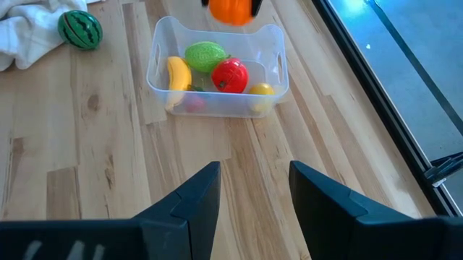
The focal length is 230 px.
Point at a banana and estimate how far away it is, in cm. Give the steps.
Location: (177, 67)
Edge pixels: (169, 83), (190, 83)
Span in the image = 190 - 169 = 21 px
Actual span ≈ 3.3 cm
Distance from the camera = focal length · actual span / span in the image = 230 · 3.3 / 21 = 36.1 cm
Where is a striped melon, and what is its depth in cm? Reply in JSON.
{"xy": [79, 26], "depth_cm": 38.5}
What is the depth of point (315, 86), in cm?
44.1
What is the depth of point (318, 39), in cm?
50.0
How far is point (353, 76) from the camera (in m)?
0.463
